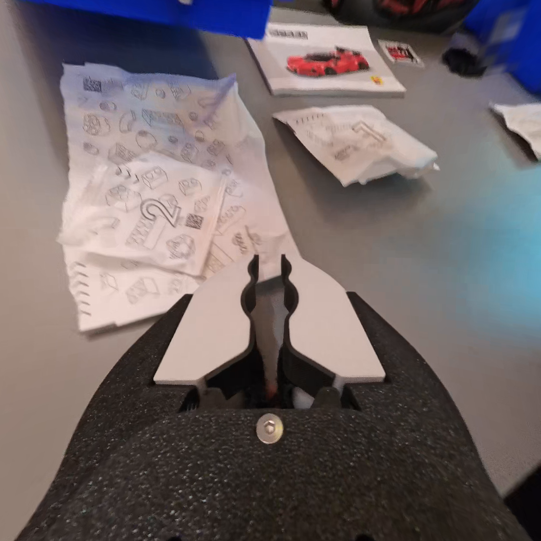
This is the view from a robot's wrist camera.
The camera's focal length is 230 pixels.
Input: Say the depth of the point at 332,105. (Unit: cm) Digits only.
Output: 26.6
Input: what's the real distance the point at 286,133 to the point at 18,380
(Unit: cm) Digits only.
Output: 26.8
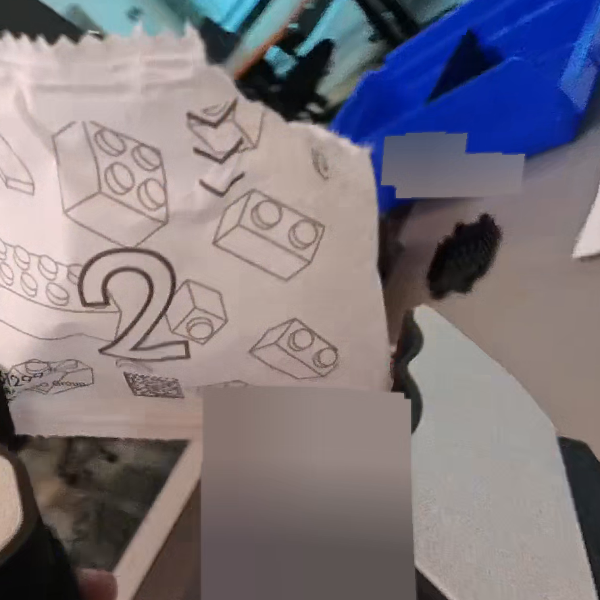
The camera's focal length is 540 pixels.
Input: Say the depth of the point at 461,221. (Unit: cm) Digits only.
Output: 59.4
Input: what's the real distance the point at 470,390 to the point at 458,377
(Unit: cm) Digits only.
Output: 0.4
